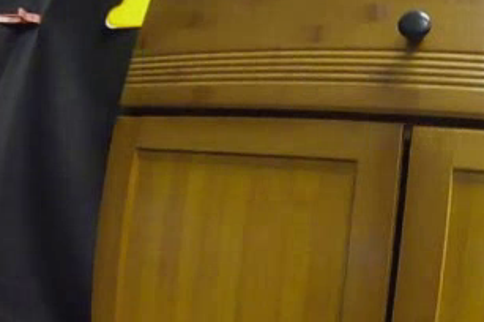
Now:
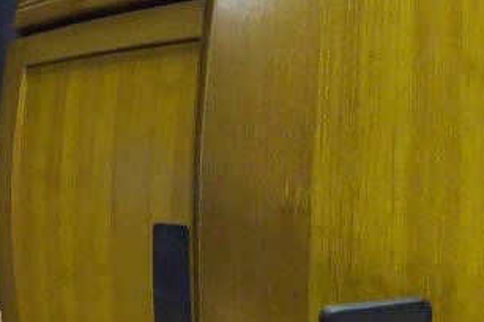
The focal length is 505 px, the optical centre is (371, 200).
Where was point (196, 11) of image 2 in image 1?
[337, 134]
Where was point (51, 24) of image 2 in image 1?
[171, 110]
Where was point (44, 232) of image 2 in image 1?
[155, 316]
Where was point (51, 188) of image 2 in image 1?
[166, 276]
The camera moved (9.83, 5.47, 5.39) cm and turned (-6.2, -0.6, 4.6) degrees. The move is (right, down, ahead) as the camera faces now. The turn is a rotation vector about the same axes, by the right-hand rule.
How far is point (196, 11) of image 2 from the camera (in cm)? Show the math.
In image 1: (337, 134)
Lens distortion: too large to triangulate
Estimated depth ~ 33.3 cm
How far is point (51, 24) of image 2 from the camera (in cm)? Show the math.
In image 1: (171, 110)
Lens distortion: too large to triangulate
Estimated depth ~ 36.6 cm
